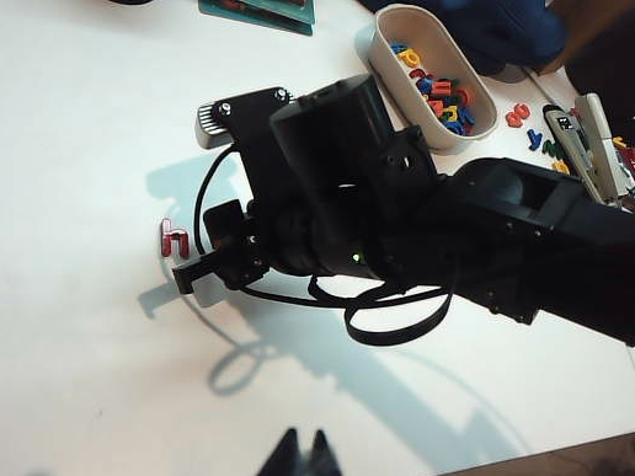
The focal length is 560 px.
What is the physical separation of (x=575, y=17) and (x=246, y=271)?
622mm

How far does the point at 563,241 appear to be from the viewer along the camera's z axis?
0.23 meters

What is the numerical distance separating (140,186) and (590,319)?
1.203ft

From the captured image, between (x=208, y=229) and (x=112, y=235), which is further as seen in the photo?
(x=112, y=235)

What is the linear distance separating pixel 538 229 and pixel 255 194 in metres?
0.20

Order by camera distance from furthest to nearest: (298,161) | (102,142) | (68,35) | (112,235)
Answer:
(68,35), (102,142), (112,235), (298,161)

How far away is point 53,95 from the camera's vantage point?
48.1 centimetres

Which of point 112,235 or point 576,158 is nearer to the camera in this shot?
point 112,235

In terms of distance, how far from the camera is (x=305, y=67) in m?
0.62

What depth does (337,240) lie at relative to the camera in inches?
11.93

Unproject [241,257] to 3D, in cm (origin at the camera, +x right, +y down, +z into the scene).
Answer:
(-5.1, 1.3, 38.1)

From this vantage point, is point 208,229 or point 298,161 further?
point 208,229

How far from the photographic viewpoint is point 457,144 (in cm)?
62.0

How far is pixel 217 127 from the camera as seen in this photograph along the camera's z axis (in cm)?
37.4

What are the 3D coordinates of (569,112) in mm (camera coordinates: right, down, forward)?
(371, -185, 799)

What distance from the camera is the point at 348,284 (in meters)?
0.52

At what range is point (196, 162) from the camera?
0.51m

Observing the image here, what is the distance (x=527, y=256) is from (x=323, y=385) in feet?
0.88

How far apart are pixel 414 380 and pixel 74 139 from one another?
354 mm

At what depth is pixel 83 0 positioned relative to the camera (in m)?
0.53

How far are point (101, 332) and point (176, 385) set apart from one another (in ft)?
0.21

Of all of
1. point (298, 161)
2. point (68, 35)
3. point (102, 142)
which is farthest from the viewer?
point (68, 35)

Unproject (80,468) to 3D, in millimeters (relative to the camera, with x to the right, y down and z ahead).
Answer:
(-151, 148, 376)
